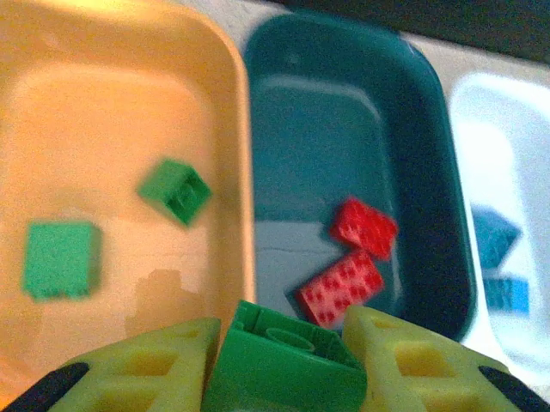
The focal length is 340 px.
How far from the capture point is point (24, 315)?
19.7 cm

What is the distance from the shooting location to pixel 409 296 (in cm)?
27.4

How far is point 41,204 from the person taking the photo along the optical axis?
213 millimetres

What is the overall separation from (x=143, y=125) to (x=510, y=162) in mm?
366

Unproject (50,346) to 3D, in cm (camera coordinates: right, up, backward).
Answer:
(-13.4, -8.4, -19.8)

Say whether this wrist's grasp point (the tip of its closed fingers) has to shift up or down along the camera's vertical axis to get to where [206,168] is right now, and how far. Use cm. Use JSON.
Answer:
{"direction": "up", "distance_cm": 6.2}

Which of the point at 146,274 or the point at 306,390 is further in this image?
the point at 146,274

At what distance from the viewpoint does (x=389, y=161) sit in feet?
1.001

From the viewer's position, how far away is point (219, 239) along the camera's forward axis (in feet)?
0.758

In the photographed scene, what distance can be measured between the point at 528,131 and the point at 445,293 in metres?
0.216

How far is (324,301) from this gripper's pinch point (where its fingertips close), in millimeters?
158

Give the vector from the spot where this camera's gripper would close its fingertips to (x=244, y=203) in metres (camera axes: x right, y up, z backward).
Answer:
(-0.018, 0.035, -0.093)

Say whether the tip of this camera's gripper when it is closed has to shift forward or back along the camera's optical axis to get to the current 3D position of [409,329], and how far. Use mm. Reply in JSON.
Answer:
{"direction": "back", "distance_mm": 19}

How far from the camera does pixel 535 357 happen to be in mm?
315

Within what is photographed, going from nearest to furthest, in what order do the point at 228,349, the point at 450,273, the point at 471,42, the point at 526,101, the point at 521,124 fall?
the point at 228,349, the point at 450,273, the point at 526,101, the point at 521,124, the point at 471,42

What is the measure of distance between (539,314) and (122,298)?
380 mm

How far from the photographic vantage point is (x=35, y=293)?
176 mm

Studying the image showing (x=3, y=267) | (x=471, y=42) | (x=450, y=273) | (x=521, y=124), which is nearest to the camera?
(x=3, y=267)

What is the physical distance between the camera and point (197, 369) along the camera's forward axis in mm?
61

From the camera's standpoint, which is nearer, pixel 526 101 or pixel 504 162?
pixel 526 101

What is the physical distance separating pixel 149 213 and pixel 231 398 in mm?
188

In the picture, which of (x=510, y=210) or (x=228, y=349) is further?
(x=510, y=210)

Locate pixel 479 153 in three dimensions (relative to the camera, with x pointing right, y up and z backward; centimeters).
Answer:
(21.4, 5.5, -34.6)

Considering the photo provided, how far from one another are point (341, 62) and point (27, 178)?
0.815 feet

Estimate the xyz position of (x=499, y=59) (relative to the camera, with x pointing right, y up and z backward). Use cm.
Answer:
(27.3, 17.7, -40.1)

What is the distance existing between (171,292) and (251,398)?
0.172 metres

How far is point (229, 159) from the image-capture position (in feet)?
0.713
